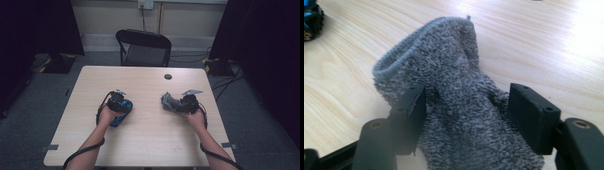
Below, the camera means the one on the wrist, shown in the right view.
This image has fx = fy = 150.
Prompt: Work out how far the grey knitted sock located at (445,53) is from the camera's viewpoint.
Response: Around 10.8 cm.

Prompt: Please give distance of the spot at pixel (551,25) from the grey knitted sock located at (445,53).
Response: Around 16.4 cm.

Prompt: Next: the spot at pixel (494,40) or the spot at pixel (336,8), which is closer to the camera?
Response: The spot at pixel (494,40).

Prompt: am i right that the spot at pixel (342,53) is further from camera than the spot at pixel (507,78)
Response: Yes.

